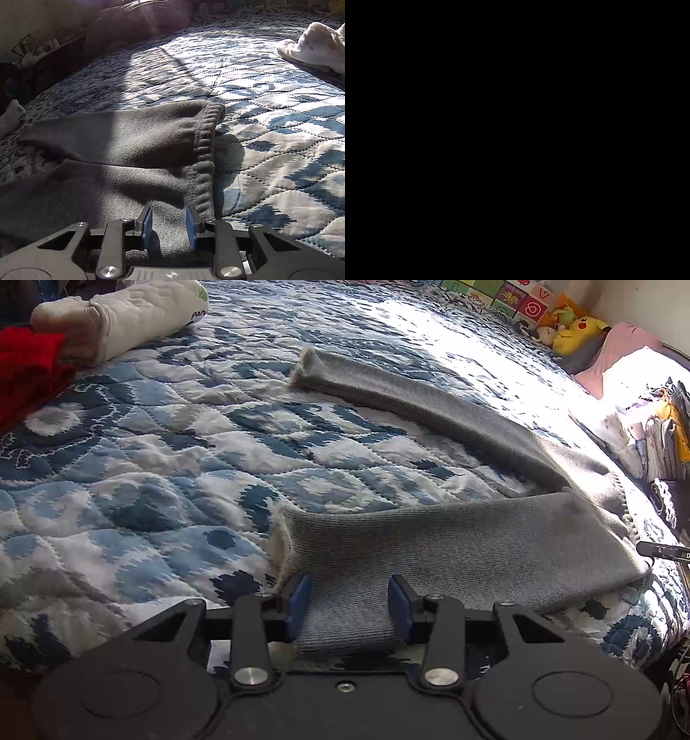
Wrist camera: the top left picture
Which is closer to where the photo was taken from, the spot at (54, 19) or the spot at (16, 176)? The spot at (16, 176) is nearer.
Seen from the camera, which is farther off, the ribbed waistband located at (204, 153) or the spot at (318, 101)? I'd go with the spot at (318, 101).
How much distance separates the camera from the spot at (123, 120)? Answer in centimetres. Somewhere near 30 cm.
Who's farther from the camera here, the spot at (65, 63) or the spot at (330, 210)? Probably the spot at (65, 63).
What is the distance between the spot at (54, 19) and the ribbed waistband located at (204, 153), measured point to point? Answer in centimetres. ~261 cm
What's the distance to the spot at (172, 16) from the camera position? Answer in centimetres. About 115 cm.
